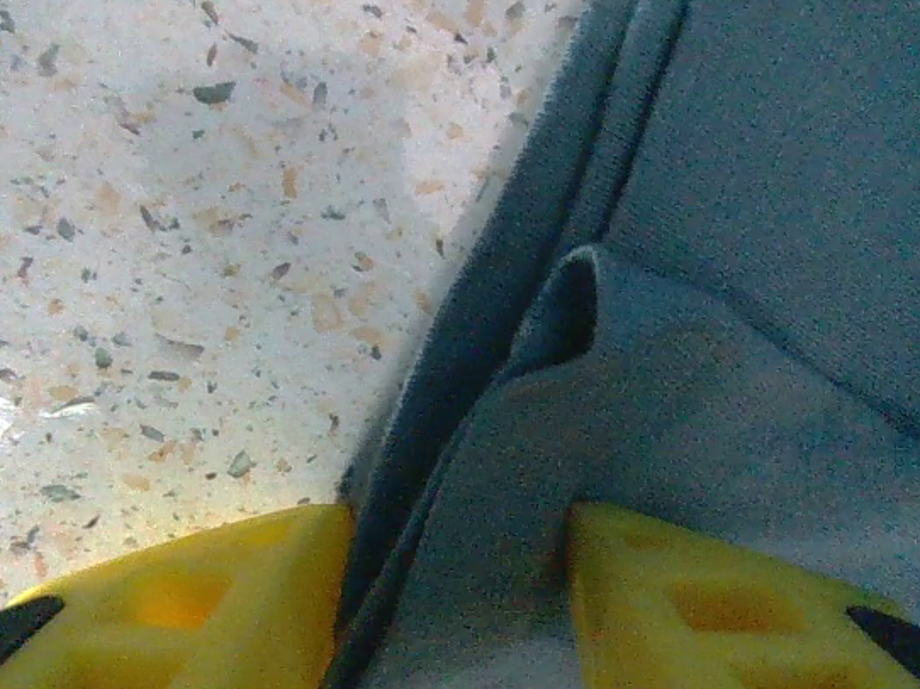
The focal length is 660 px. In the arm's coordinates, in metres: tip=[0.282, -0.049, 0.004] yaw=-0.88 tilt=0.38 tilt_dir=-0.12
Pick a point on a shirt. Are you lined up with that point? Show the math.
Shirt: pixel (783, 226)
Where the gripper would land: (451, 535)
Offset right in the image ≈ 0.046 m
Offset up in the image ≈ 0.043 m
Image right, in the arm's axes = (cos(yaw), sin(yaw)) = (cos(-0.88), sin(-0.88)) = (0.637, -0.771)
Image up, in the arm's axes = (-sin(yaw), cos(yaw)) = (0.771, 0.637)
Move = offset right · image right + offset up · image up = 0.046 · (0.637, -0.771) + 0.043 · (0.771, 0.637) = (0.062, -0.008) m
New position = tip + move = (0.282, -0.049) + (0.062, -0.008) = (0.344, -0.057) m
Length of the move = √(0.062² + (-0.008)²) = 0.063 m
Lined up (within 0.02 m)? 0.063 ≥ 0.02, so no
